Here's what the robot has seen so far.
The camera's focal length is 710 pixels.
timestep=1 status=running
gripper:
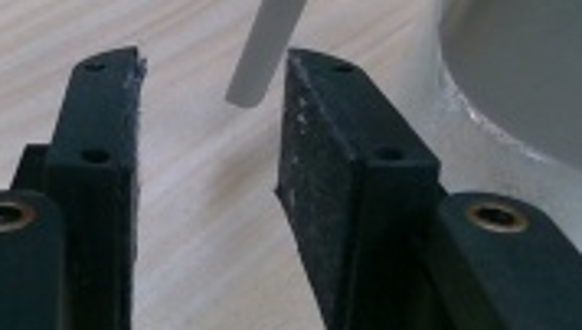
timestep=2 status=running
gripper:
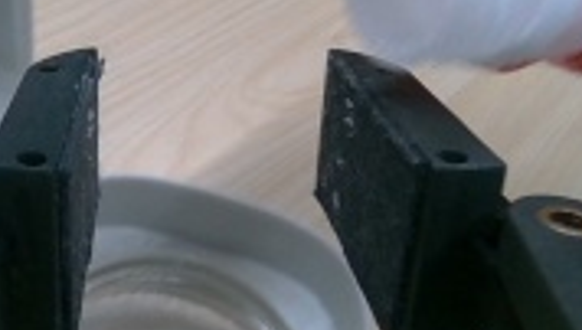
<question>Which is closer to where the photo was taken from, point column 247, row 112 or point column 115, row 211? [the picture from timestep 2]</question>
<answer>Point column 115, row 211.</answer>
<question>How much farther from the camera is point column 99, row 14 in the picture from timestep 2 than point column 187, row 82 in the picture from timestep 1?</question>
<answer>164 mm.</answer>
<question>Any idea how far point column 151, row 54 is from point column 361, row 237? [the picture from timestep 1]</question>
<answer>143 mm.</answer>
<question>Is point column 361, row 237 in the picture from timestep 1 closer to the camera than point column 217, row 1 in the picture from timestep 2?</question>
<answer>Yes.</answer>
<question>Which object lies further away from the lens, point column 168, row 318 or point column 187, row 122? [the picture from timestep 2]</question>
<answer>Point column 187, row 122.</answer>
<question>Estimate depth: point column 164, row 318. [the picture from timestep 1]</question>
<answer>166 mm.</answer>
